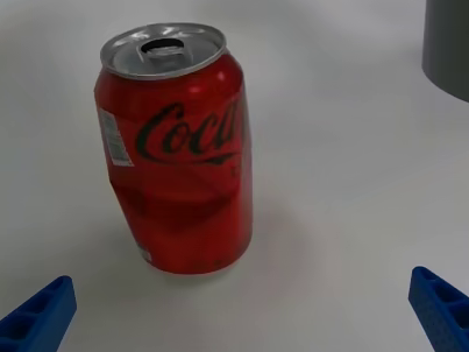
| the can at (173, 122) measured width | 7 cm |
| longest side of the can at (173, 122) | 13 cm |
| depth to the can at (173, 122) | 18 cm |
